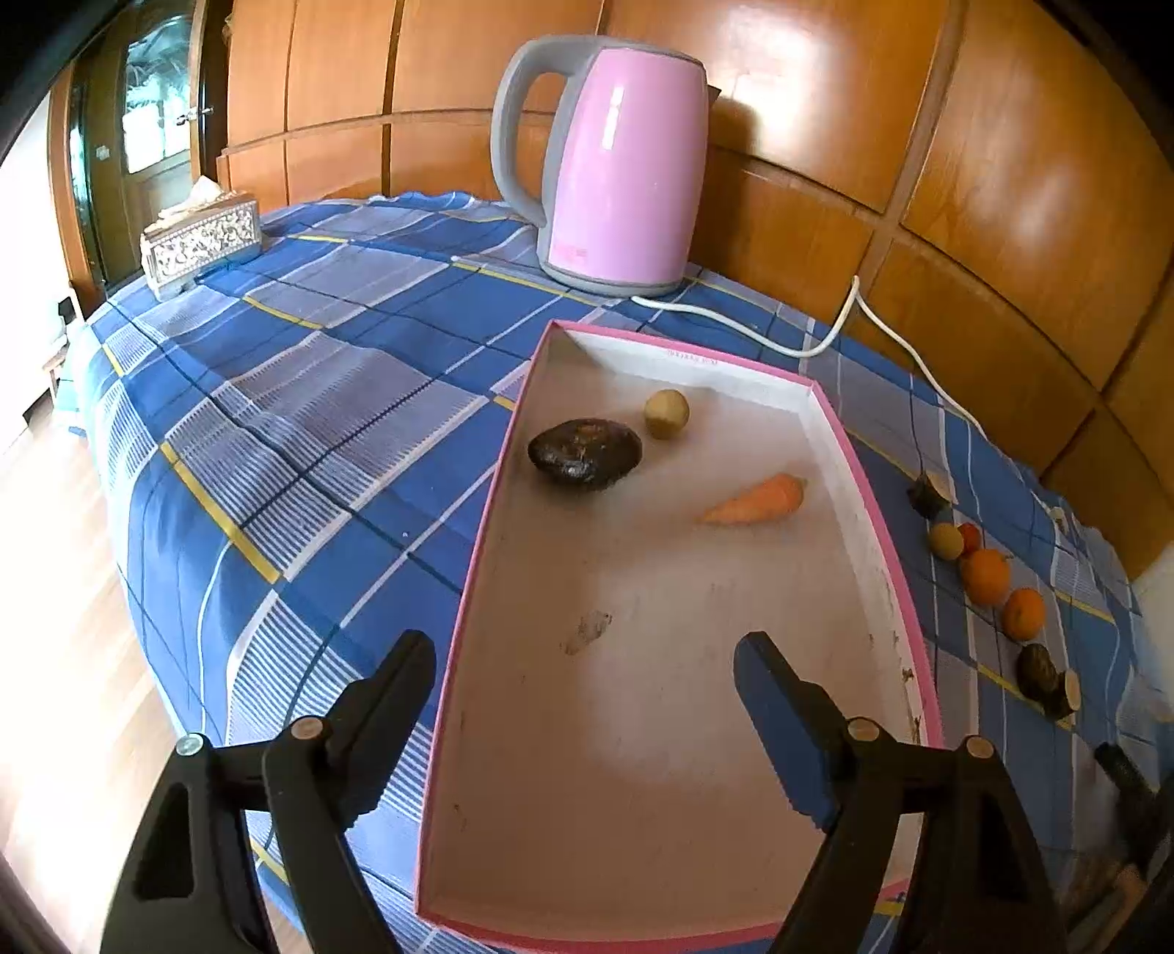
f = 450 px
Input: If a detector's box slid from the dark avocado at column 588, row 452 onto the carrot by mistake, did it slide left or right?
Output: right
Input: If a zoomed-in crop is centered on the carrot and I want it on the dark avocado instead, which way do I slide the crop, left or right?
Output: left
